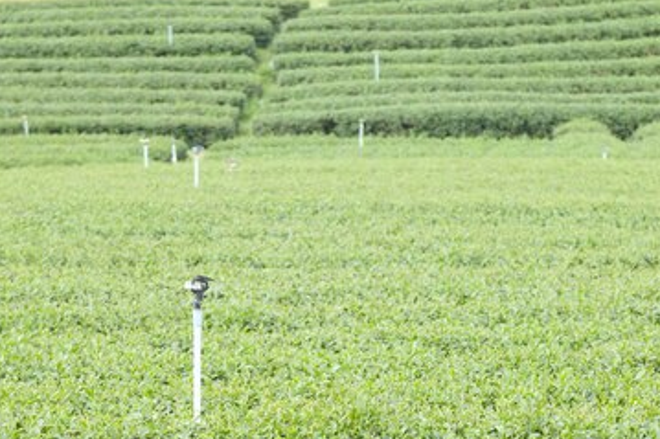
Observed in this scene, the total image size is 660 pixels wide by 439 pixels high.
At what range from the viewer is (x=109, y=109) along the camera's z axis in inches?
1515

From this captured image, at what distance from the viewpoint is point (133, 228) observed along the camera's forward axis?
798 inches

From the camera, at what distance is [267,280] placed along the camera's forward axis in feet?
53.7

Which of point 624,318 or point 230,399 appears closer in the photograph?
point 230,399

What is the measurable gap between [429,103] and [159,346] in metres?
24.6

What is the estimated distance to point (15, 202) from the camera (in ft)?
75.6

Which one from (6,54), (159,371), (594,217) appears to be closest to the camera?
(159,371)

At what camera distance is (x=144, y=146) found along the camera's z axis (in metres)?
32.2

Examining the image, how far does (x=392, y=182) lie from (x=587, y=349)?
1321 cm

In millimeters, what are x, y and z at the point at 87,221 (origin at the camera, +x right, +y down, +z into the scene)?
(-3743, 34, 20857)

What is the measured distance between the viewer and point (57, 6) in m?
50.5

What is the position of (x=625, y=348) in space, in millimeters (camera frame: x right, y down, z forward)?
(2782, 1208, 12398)

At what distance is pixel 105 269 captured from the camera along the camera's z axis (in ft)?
57.0

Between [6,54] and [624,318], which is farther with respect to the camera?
[6,54]

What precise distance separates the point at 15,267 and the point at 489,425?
30.1ft

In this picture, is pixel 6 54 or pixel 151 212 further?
pixel 6 54

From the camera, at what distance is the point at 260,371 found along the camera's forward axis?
12077 millimetres

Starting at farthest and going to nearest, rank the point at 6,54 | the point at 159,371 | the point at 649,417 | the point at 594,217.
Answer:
the point at 6,54, the point at 594,217, the point at 159,371, the point at 649,417

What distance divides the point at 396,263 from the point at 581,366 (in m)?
5.75

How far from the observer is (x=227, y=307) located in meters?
14.6

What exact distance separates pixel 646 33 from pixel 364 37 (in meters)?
9.39

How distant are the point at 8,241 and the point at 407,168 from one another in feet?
37.1

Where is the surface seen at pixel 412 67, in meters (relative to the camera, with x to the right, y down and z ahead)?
(2.58, -4.75, 41.76)
